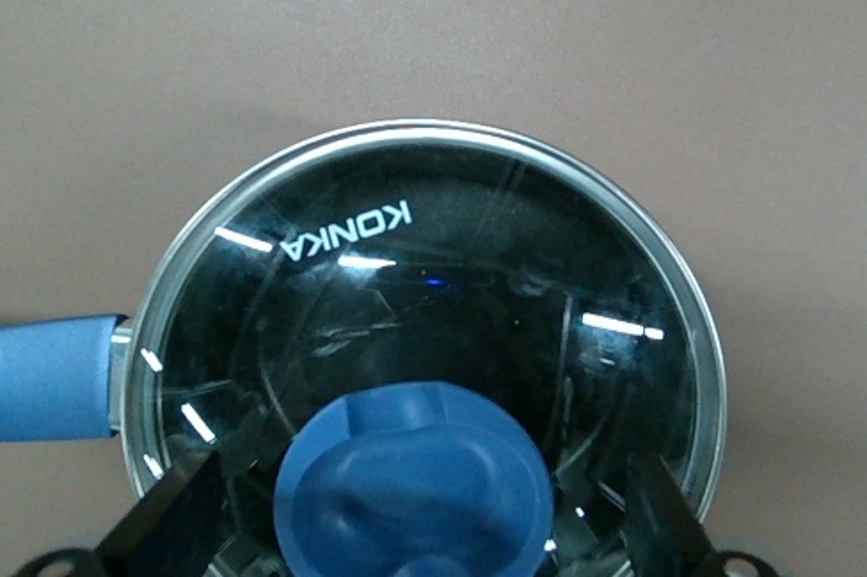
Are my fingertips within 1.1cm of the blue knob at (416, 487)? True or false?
False
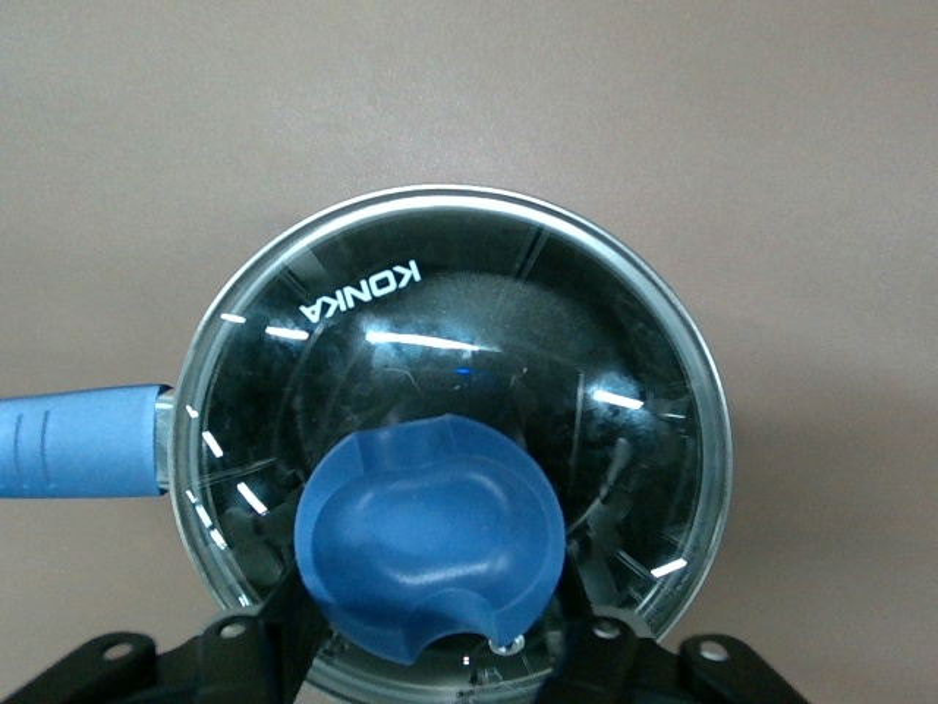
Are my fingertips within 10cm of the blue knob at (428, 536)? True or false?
True
